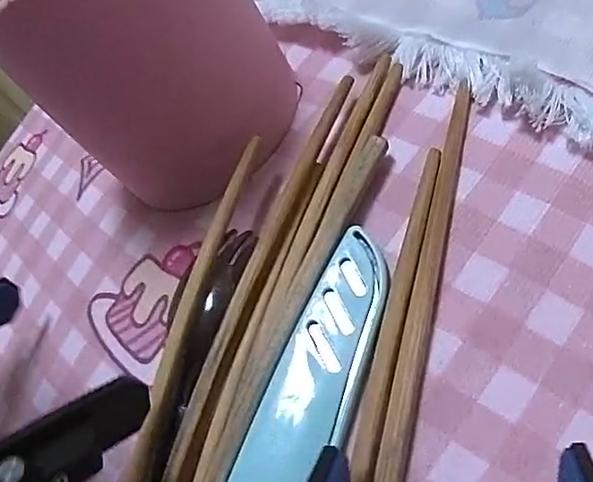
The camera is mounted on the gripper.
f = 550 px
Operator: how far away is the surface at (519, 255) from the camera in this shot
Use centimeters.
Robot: It's 14.8 centimeters away.
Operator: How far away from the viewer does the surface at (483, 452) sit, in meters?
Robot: 0.128 meters, roughly.
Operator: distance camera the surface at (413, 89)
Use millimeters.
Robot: It's about 193 millimeters away.
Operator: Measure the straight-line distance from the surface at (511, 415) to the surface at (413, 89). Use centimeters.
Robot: I'd say 12.0 centimeters.
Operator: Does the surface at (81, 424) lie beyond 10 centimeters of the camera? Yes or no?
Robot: Yes
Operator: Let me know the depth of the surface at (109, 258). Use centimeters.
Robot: Roughly 21.9 centimeters from the viewpoint.
